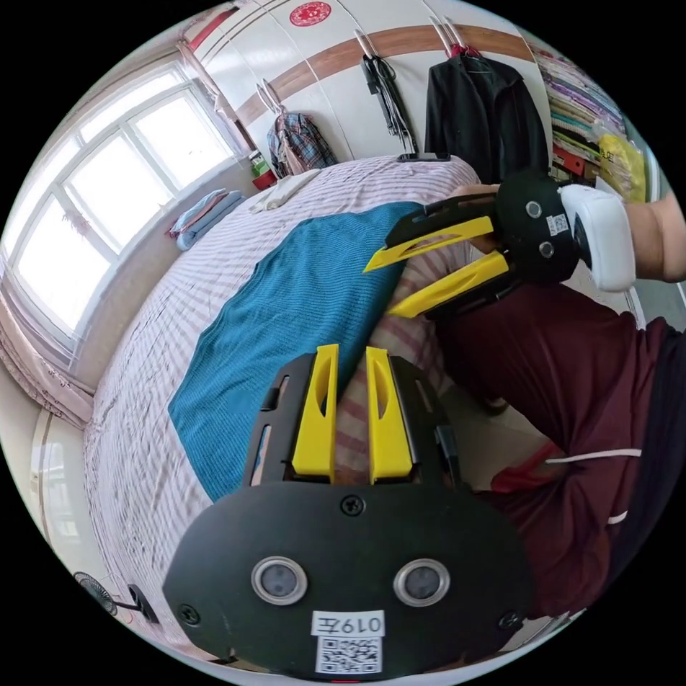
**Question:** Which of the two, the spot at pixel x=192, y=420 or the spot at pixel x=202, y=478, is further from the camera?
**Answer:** spot at pixel x=192, y=420

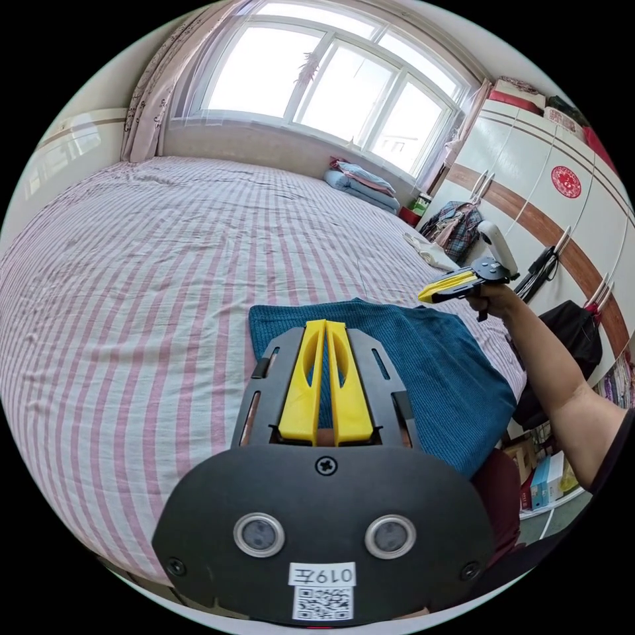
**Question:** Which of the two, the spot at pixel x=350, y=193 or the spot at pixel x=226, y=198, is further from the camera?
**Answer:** spot at pixel x=350, y=193

